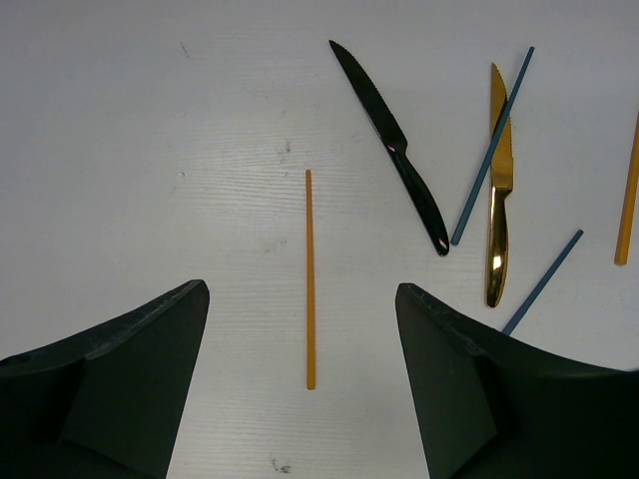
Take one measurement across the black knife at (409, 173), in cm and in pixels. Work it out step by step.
Real span ≈ 19.7 cm
Edge pixels: (347, 51), (448, 247)
Apparent span = sqrt((448 - 347)^2 + (247 - 51)^2) = 220 px
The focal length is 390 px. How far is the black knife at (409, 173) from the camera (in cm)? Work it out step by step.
Distance from the camera = focal length * real span / apparent span = 390 * 19.7 / 220 = 34.9 cm
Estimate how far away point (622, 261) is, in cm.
33.2
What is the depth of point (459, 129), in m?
0.344
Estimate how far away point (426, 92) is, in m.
0.347
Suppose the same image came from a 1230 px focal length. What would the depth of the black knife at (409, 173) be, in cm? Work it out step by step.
Distance from the camera = focal length * real span / apparent span = 1230 * 19.7 / 220 = 110.1 cm
